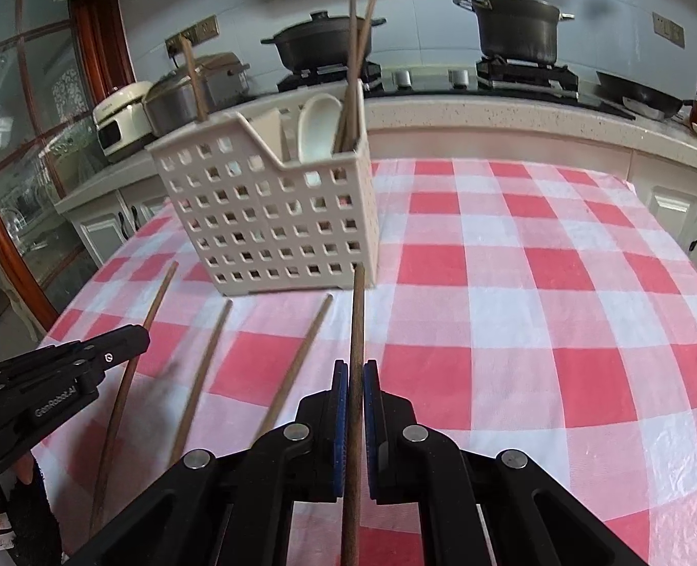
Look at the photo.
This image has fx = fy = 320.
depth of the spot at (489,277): 0.234 meters.
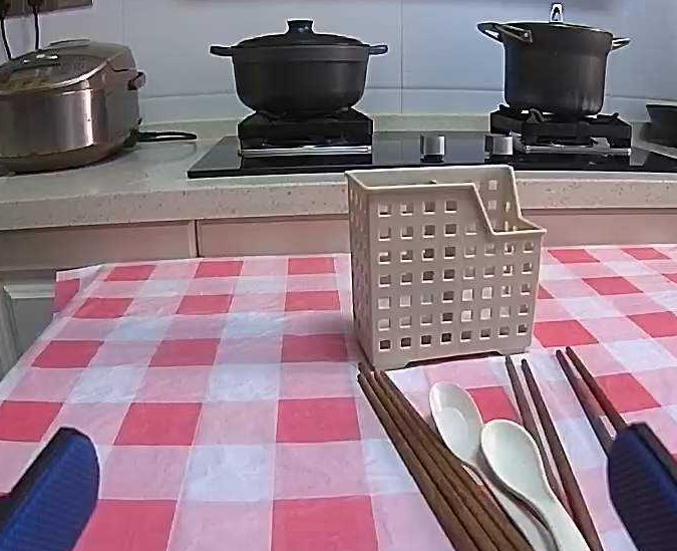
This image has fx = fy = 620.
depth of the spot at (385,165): 0.866 meters.
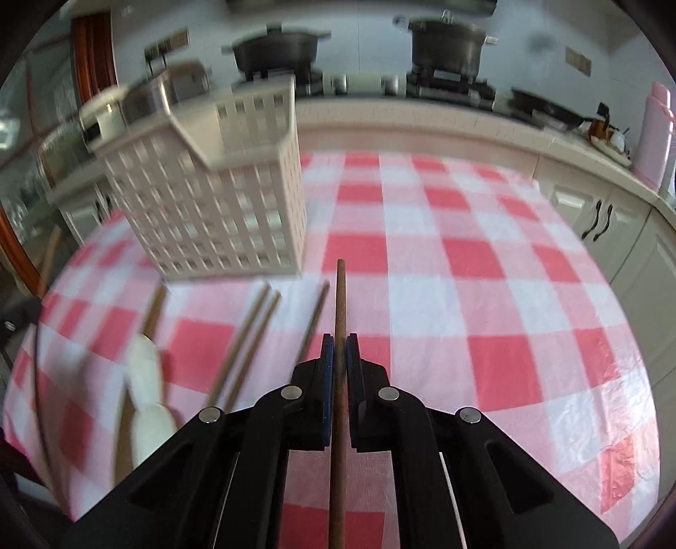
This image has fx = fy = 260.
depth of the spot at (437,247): 0.237 meters.
